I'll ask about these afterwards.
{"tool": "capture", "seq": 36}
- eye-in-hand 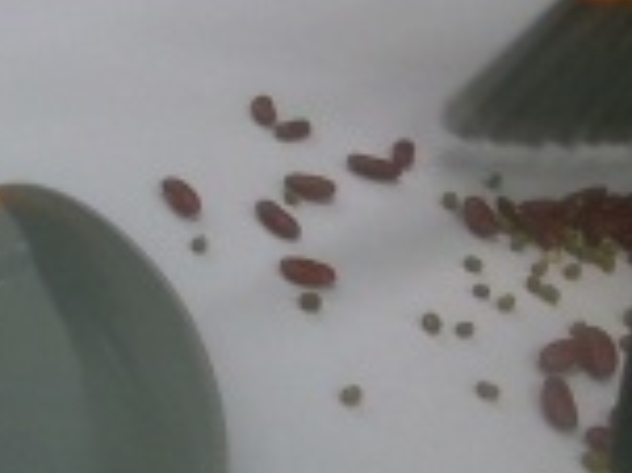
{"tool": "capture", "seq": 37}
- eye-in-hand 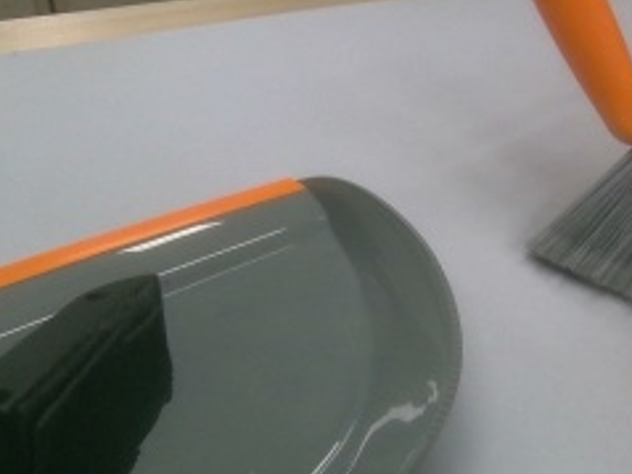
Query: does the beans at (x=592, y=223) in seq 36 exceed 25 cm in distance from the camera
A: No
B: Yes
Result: B
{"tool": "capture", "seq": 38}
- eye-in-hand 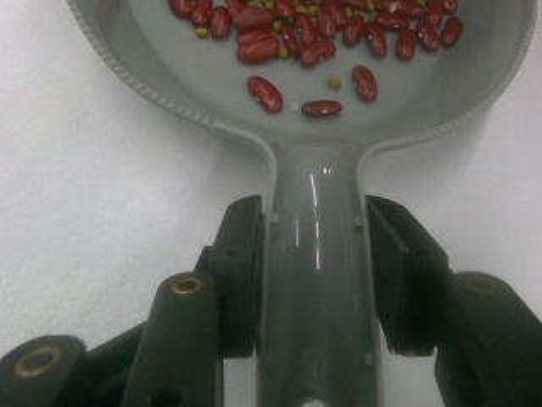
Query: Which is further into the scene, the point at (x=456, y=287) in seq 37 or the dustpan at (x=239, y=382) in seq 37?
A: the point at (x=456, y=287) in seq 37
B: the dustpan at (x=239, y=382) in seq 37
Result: A
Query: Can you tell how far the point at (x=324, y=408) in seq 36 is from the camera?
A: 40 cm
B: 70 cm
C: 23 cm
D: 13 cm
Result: C
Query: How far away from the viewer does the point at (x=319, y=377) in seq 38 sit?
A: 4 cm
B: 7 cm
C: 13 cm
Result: B
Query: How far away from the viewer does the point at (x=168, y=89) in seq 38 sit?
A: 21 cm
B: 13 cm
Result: B
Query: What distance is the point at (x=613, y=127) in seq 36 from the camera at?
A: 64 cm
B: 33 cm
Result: B
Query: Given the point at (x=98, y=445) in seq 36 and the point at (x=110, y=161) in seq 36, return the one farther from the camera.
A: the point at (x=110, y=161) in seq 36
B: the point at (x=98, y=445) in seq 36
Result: A
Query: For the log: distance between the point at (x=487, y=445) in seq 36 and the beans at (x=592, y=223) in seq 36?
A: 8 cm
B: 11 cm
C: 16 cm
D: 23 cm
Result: B
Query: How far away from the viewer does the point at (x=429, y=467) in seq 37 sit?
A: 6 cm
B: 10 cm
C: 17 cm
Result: C
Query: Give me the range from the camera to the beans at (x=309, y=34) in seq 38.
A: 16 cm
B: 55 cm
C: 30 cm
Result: A
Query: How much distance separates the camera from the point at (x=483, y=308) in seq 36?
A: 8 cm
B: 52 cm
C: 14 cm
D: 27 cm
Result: D
